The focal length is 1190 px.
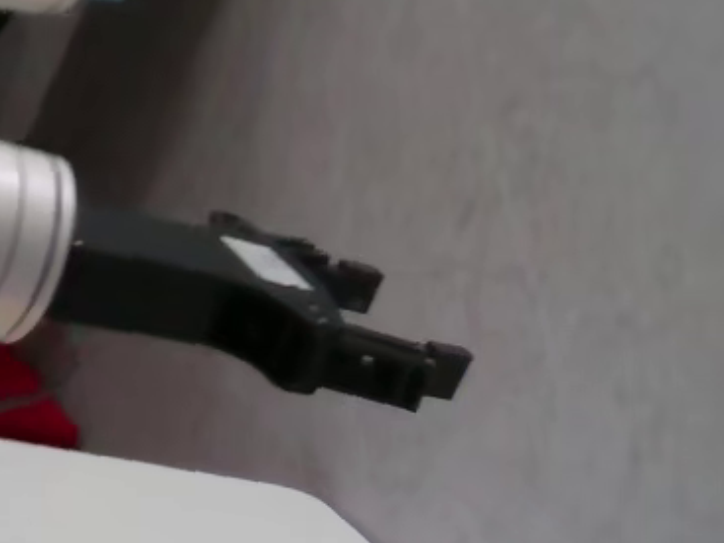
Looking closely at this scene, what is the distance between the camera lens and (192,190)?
4.363ft

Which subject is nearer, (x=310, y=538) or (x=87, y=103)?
(x=310, y=538)

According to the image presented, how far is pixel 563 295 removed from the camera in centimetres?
83.3

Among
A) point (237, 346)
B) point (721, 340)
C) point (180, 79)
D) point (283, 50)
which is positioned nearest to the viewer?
point (237, 346)

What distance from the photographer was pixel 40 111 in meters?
1.772

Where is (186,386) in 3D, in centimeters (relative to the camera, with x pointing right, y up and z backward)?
(-17.5, -11.4, -122.9)

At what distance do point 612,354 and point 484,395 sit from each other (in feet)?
0.405

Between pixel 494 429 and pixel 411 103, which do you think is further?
pixel 411 103

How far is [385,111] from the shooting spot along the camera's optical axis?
3.504ft

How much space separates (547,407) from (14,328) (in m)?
0.449

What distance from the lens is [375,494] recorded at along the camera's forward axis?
95.5cm

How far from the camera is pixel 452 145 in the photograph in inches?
38.42

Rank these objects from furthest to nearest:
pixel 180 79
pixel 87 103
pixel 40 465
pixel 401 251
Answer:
pixel 87 103, pixel 180 79, pixel 401 251, pixel 40 465

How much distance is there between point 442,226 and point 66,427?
61.5 cm

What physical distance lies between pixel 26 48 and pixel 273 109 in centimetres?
79.6

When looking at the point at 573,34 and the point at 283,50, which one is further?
the point at 283,50

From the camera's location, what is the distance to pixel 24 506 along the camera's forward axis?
0.760 m

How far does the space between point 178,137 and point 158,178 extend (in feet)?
0.180

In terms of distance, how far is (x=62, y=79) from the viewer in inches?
68.38

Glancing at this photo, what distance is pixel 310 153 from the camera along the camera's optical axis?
115.4 centimetres

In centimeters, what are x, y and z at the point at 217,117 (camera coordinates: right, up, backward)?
(-15.8, 17.0, -132.6)

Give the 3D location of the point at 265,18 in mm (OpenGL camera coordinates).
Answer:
(-105, 274, -1296)

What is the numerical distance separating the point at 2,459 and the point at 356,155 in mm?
421
